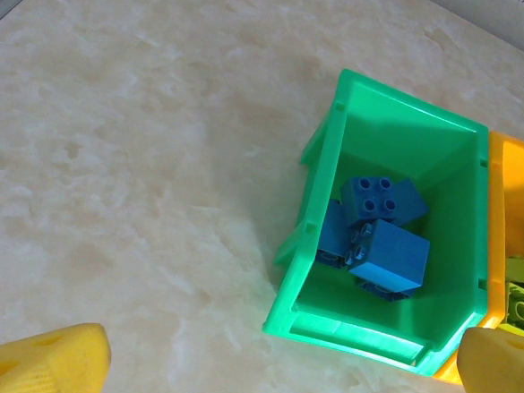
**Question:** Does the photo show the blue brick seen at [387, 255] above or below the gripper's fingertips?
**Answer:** Above.

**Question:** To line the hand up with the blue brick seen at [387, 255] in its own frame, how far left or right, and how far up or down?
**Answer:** 2.5 in right and 1.8 in down.

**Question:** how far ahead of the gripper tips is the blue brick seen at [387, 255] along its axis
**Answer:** 4.6 in.

